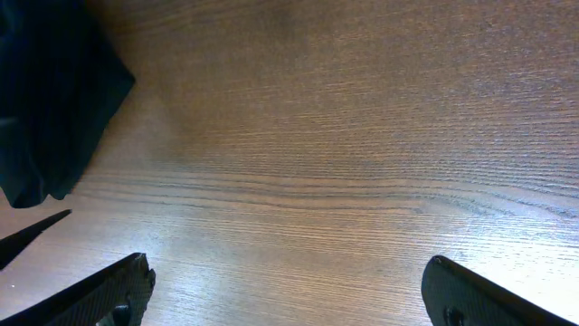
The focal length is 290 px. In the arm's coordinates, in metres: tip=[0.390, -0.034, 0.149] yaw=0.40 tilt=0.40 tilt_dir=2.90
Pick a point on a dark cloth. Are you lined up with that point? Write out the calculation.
Dark cloth: pixel (67, 81)
Going straight down, the gripper lands at: (348, 169)
Gap right in the picture ≈ -0.280 m
Gap up in the picture ≈ 0.074 m
Picture right, in the arm's axes = (cos(yaw), sin(yaw)) = (cos(0.40), sin(0.40)) = (0.921, 0.389)
Picture up, in the arm's axes = (-sin(yaw), cos(yaw)) = (-0.389, 0.921)
Move = gap right × picture right + gap up × picture up = -0.280 × (0.921, 0.389) + 0.074 × (-0.389, 0.921) = (-0.287, -0.041) m
New position = tip + move = (0.390, -0.034) + (-0.287, -0.041) = (0.103, -0.075) m
Length of the move = √((-0.287)² + (-0.041)²) = 0.290 m
Lined up (within 0.02 m)? 0.290 ≥ 0.02, so no
